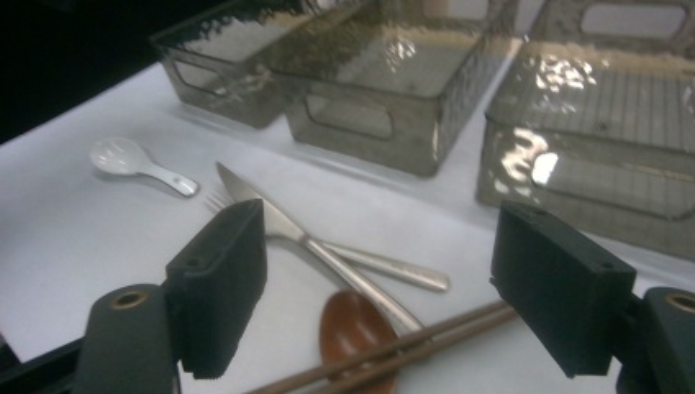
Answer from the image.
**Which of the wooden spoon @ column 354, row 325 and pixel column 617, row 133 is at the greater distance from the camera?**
Pixel column 617, row 133 lies farther out.

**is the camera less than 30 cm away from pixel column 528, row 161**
Yes.

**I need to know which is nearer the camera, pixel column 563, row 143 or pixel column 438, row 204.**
Pixel column 563, row 143, it seems.

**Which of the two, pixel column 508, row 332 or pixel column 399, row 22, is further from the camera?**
Pixel column 399, row 22, by depth.

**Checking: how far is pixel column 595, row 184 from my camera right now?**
That's 21.4 cm.

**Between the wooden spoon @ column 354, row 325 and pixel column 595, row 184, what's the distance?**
I'd say 16.7 cm.

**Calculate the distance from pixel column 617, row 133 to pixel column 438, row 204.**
~17.7 cm

